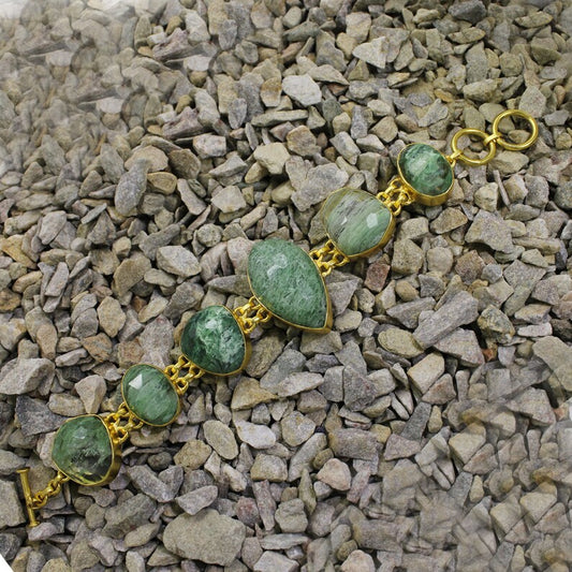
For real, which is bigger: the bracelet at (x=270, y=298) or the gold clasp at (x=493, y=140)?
bracelet
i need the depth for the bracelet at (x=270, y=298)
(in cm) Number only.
34.1
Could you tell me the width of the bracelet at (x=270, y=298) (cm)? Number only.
2.8
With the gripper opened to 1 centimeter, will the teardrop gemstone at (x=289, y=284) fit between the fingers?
no
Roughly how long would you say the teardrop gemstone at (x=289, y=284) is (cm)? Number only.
3.4
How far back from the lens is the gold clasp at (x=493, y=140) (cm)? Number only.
36.9
